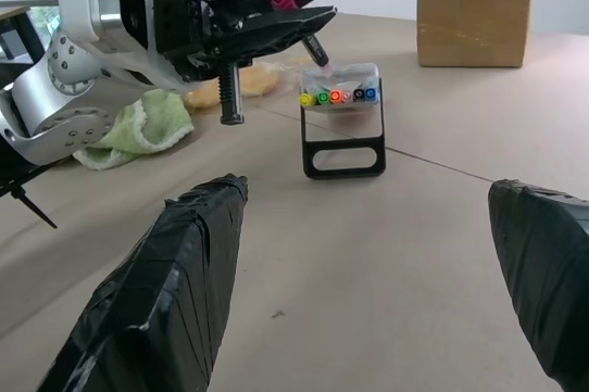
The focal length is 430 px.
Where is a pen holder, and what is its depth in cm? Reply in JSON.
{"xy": [343, 92], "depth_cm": 35.5}
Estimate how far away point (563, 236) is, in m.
0.071
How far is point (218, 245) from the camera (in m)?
0.081
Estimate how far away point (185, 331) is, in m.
0.063
